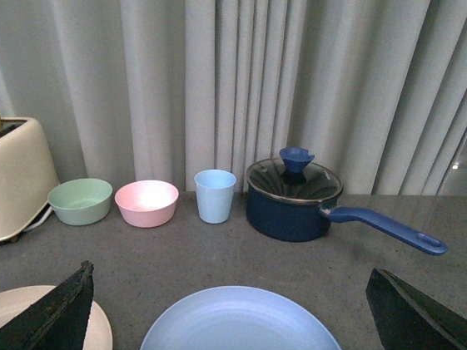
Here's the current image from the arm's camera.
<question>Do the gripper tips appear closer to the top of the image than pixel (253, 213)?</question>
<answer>no</answer>
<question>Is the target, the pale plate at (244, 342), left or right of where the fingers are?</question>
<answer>right</answer>
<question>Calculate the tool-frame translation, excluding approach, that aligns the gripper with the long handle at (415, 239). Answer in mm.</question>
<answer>right: 271 mm and down: 185 mm</answer>
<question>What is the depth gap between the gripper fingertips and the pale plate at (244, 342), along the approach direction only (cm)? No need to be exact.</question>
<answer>18 cm</answer>
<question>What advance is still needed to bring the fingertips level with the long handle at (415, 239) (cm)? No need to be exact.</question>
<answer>27 cm</answer>
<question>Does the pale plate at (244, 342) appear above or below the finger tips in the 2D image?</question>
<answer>below</answer>
